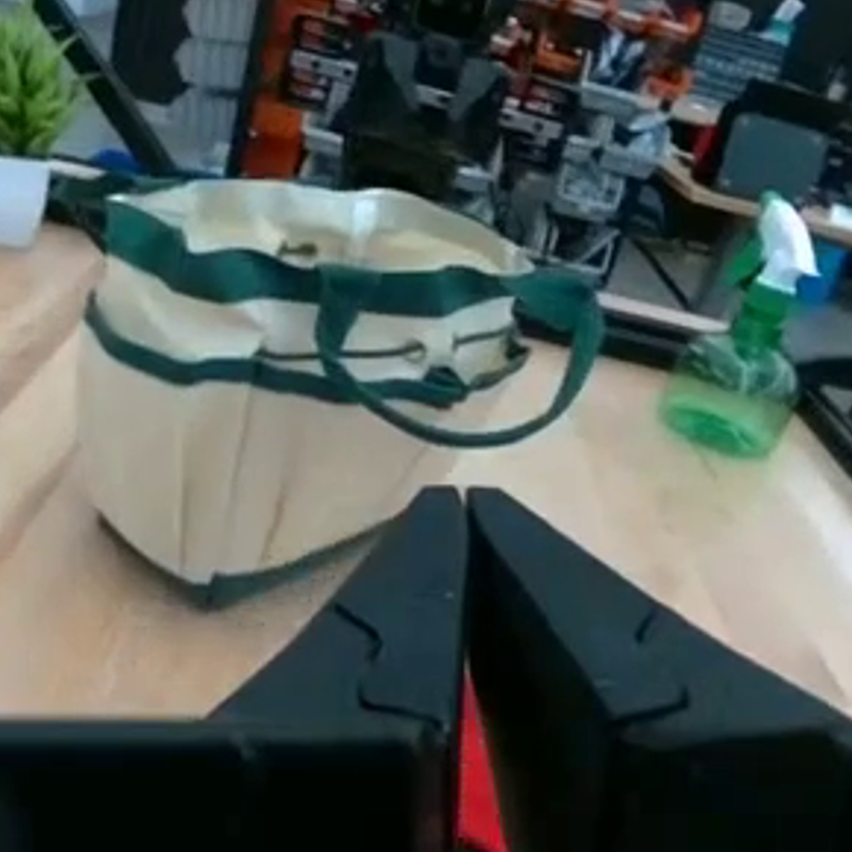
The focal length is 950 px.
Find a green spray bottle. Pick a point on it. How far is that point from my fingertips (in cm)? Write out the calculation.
Where the fingertips would meet: pixel (454, 522), depth ≈ 10.9 cm
Green spray bottle: pixel (727, 403), depth ≈ 65.2 cm
Ahead = object depth - fingertip depth = 65.2 - 10.9 = 54.3 cm
Right of the fingertips ≈ 24.1 cm
Down from the fingertips ≈ 1.1 cm
Distance = sqrt(ahead^2 + right^2 + down^2) = sqrt(54.3^2 + 24.1^2 + 1.1^2) = 59.4 cm
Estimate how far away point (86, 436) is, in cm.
38.8
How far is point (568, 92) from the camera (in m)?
2.26
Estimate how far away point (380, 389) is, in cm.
37.4
